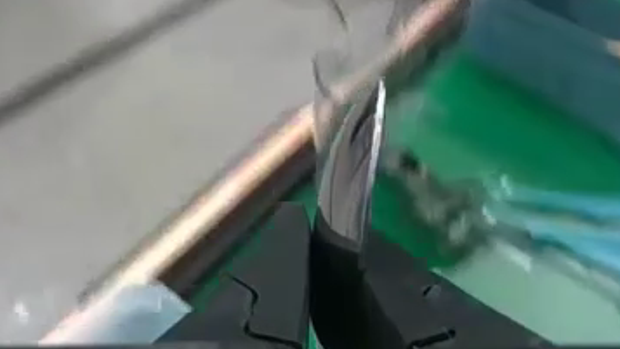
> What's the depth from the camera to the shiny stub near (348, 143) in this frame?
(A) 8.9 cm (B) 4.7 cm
A
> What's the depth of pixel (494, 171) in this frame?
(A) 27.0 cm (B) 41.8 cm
B
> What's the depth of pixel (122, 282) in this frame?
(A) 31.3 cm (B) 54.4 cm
A
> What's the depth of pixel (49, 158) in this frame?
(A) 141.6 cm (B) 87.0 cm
A
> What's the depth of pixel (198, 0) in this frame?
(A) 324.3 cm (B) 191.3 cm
B
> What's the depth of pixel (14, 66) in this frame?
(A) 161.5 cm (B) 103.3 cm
A
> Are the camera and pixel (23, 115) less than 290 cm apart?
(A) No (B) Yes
B
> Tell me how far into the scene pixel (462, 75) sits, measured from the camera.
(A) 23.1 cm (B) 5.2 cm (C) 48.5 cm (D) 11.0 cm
C
